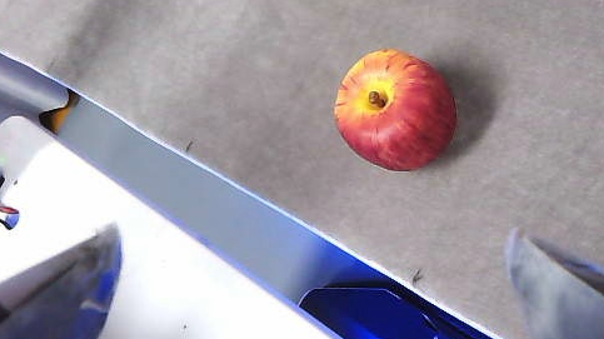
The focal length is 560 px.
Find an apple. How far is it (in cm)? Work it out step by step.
Pixel: (397, 106)
Edges: (341, 87), (452, 135)
Span in pixels = √((452 - 341)² + (135 - 87)²) = 121 px
Actual span ≈ 7.2 cm
Distance = focal length · actual span / span in pixels = 560 · 7.2 / 121 = 33.3 cm
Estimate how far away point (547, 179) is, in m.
0.33
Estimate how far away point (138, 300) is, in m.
0.43
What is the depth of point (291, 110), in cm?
42.9
